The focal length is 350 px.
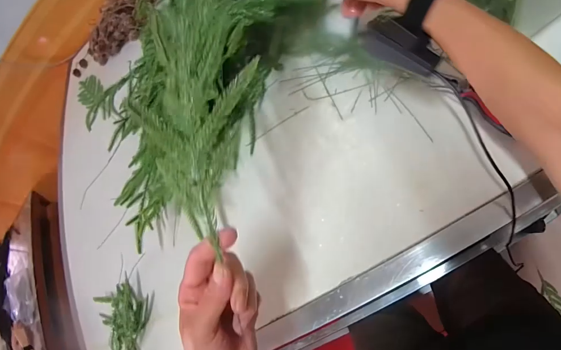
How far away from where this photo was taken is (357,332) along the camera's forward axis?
0.555 metres

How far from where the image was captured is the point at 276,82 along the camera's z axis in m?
0.476

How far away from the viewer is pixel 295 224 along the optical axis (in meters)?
0.396

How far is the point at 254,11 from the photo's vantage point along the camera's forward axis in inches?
15.16

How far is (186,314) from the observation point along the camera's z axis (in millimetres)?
244

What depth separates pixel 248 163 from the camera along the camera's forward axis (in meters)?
0.456

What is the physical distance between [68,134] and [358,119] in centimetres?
75.9

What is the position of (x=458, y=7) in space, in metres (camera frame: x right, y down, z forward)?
(0.132, -0.143, 0.232)

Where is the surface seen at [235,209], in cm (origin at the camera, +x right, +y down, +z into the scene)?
(-5.8, 4.2, 44.3)

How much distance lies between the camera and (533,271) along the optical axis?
79.3 cm

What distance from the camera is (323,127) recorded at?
41.7cm

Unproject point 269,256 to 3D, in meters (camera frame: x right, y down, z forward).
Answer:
(-0.015, 0.094, 0.399)

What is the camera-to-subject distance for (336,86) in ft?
1.402
